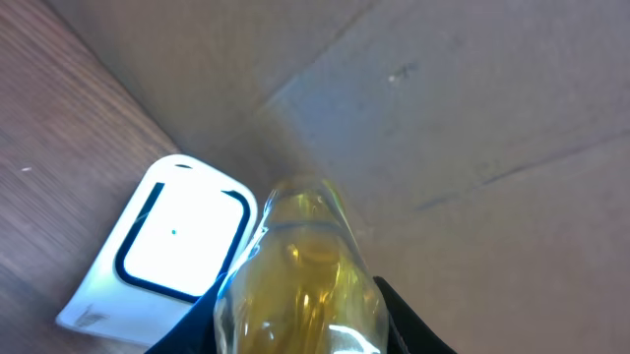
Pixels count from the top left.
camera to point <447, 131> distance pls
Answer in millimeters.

I'd estimate 220 mm.

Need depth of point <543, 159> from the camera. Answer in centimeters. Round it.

Looks like 20 cm.

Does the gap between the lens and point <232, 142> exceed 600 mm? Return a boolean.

False

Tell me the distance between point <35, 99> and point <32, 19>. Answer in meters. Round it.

roughly 0.09 m

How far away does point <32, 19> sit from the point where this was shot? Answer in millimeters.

About 283 mm.

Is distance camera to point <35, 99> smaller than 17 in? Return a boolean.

True

